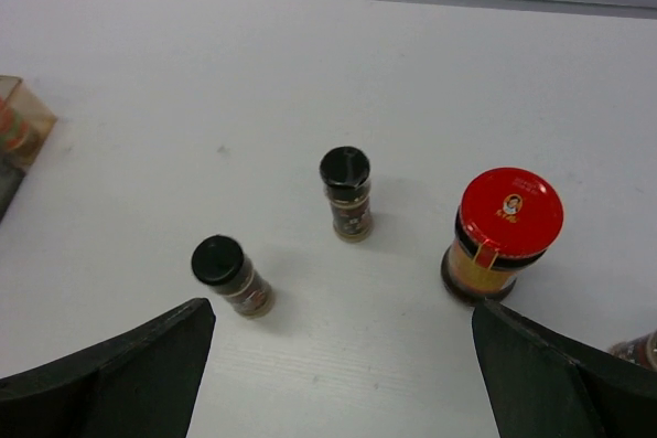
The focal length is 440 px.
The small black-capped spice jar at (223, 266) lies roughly 19cm from the fingertips.
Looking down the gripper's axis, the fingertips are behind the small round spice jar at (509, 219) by 11cm.
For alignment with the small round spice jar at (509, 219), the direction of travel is right.
